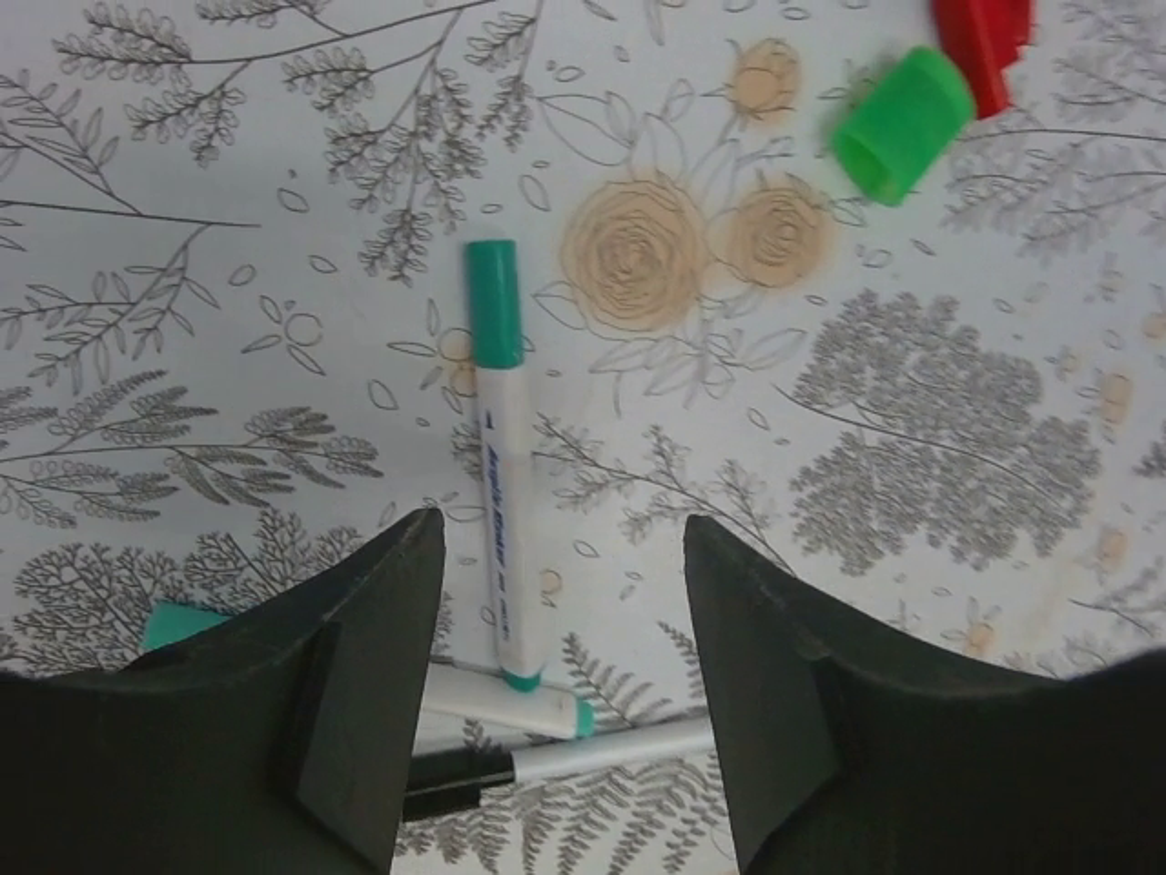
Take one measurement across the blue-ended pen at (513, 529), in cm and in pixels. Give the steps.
True size ≈ 12.2 cm
Opposite edges: (491, 242), (526, 689)
Size in the image = √((526 − 491)² + (689 − 242)²) = 448 px
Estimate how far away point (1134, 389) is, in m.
0.24
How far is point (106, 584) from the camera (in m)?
0.17
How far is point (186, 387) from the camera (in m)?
0.17
